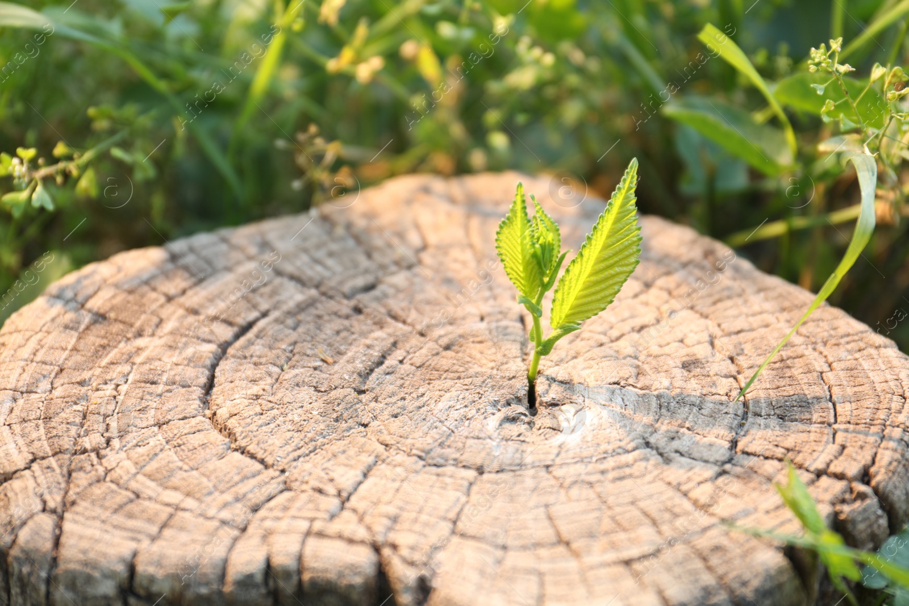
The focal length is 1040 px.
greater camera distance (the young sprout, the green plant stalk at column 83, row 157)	The green plant stalk
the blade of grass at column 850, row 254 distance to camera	10.6 inches
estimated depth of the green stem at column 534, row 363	11.4 inches
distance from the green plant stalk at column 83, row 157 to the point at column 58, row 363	3.1 inches
